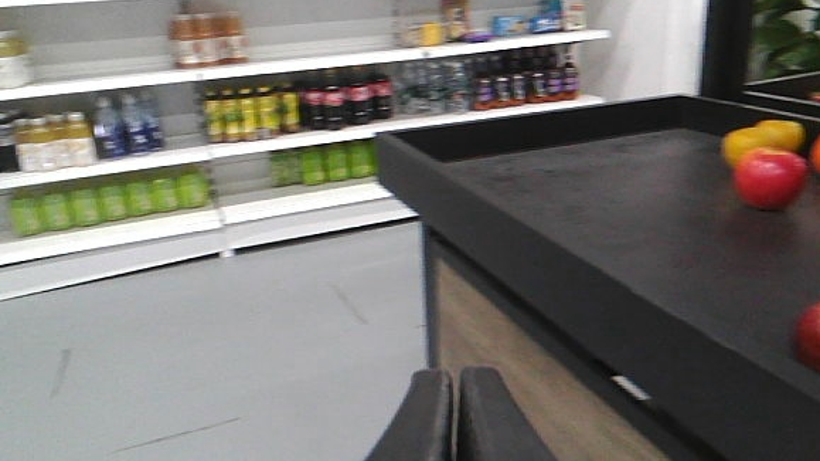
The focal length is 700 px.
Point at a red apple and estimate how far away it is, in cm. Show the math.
Location: (769, 175)
Edge pixels: (771, 148), (771, 209)
Apparent span = 209 − 148 = 61 px
Actual span ≈ 8.6 cm
Depth = focal length × actual span ÷ apparent span = 700 × 8.6 ÷ 61 = 98.7 cm
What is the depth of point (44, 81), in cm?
264.3
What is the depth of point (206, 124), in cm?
295.9
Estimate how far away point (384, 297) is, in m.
2.38
